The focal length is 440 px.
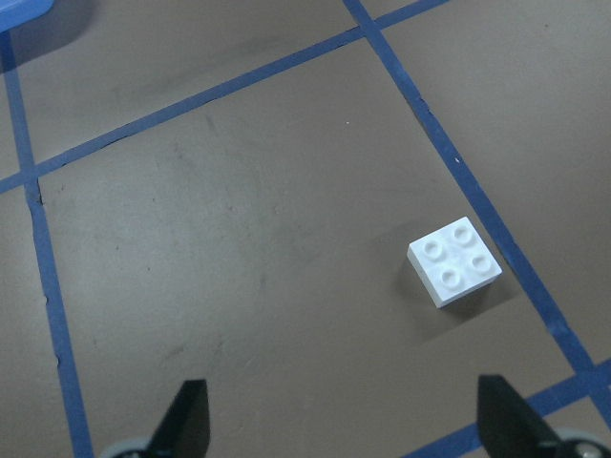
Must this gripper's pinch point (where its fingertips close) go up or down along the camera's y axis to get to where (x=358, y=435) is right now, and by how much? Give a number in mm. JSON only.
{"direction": "down", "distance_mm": 40}

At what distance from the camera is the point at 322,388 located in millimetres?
218

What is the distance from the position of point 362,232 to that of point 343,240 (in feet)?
0.038

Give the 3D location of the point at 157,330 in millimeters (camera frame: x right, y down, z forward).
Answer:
(-81, 55, 239)

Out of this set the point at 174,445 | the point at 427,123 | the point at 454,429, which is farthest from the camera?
the point at 427,123

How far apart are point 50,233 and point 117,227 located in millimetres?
44

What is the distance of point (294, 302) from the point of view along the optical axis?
23.4 centimetres

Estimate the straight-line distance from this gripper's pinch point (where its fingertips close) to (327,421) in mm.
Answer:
63

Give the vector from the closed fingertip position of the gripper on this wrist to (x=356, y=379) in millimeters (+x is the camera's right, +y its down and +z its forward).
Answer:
(12, 16, 57)

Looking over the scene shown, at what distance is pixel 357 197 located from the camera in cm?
25.0

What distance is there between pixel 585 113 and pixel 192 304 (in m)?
0.244

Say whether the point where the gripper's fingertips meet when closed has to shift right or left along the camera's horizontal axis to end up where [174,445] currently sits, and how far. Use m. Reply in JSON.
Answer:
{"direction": "left", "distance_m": 0.045}

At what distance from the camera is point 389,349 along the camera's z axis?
22.0cm

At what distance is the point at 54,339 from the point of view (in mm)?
245

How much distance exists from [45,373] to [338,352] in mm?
159

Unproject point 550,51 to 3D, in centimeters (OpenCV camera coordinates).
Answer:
(14.6, -10.8, 26.7)

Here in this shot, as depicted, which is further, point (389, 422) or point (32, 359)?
point (32, 359)

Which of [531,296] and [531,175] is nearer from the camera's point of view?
[531,296]

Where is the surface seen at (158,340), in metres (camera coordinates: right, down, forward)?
(-0.080, 0.059, 0.237)

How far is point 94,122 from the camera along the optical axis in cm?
29.3

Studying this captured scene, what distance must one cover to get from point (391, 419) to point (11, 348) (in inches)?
8.23

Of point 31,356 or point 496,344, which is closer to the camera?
point 496,344

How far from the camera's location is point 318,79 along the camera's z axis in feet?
0.923

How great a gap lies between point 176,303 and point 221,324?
0.029 metres

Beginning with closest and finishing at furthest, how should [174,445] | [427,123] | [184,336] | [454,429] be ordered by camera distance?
[174,445], [454,429], [184,336], [427,123]

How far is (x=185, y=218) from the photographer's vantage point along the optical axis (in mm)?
260

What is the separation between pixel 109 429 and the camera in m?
0.224
